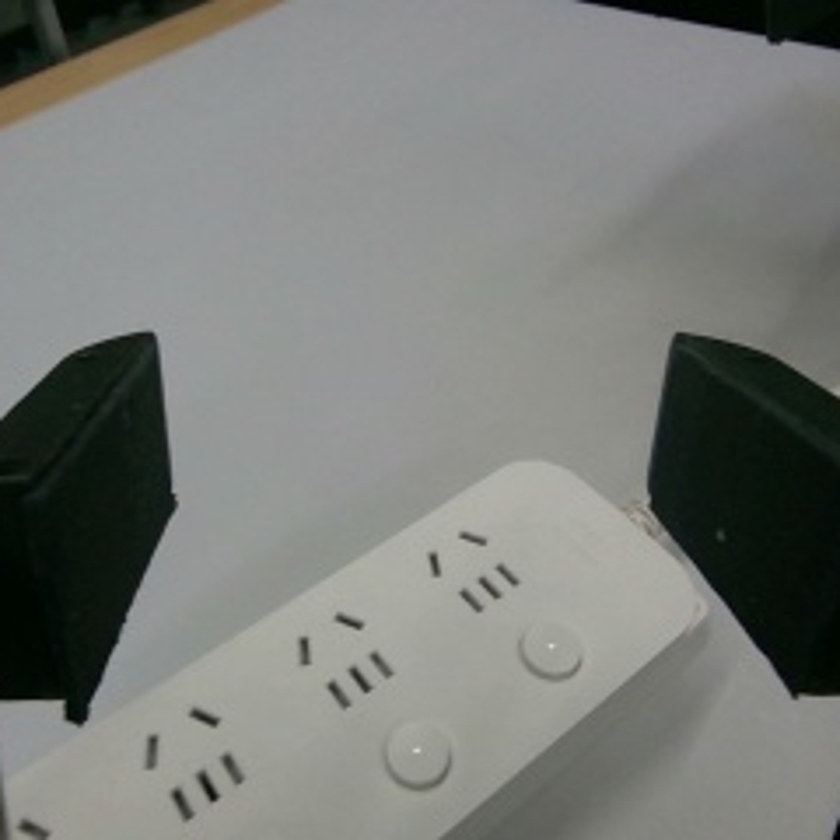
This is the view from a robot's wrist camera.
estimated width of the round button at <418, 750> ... 0.6 in
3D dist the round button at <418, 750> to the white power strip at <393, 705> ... 0.5 in
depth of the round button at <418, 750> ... 6.7 in
